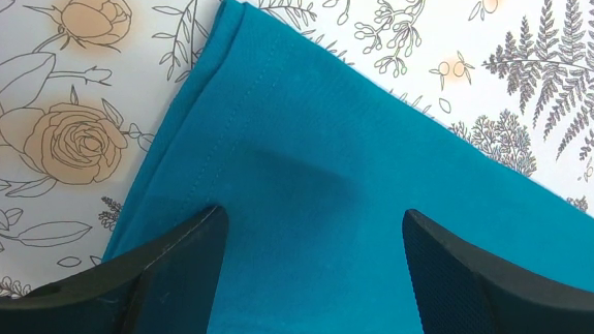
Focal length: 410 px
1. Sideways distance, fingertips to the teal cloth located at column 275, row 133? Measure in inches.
Left 0.5 inches.
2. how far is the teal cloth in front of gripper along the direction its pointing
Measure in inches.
Roughly 1.0 inches.
